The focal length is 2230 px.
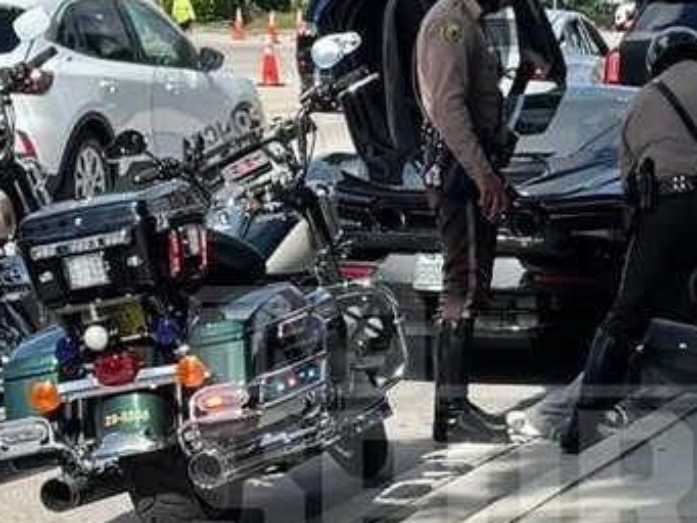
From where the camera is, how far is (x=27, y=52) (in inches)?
619

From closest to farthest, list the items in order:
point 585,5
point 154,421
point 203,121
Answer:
point 154,421 → point 203,121 → point 585,5

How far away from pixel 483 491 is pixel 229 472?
4.06 ft

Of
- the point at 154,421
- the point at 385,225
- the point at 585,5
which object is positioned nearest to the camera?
the point at 154,421

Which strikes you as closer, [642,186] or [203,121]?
[642,186]

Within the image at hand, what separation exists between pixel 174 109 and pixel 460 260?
9.04 m

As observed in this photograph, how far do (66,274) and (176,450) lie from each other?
67 centimetres

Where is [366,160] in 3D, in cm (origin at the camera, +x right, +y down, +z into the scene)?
(9, -47, 1032)

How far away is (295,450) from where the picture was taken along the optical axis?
292 inches

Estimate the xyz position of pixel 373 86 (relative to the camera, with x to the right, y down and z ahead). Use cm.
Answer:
(11, -75, 965)

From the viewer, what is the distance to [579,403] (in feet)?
27.9

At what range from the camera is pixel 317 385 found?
7600mm

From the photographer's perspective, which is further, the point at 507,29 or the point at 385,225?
the point at 507,29

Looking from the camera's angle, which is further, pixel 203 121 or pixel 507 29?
pixel 203 121

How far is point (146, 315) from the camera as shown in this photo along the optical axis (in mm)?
7302

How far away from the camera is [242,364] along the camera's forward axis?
7250mm

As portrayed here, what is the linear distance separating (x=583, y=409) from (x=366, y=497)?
914 millimetres

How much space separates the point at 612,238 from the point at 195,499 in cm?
320

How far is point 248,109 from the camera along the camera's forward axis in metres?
18.4

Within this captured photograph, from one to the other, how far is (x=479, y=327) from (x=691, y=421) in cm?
174

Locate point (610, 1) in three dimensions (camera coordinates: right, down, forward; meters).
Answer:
(8.91, -8.88, 75.87)

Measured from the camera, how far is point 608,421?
861cm

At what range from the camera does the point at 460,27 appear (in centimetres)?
854
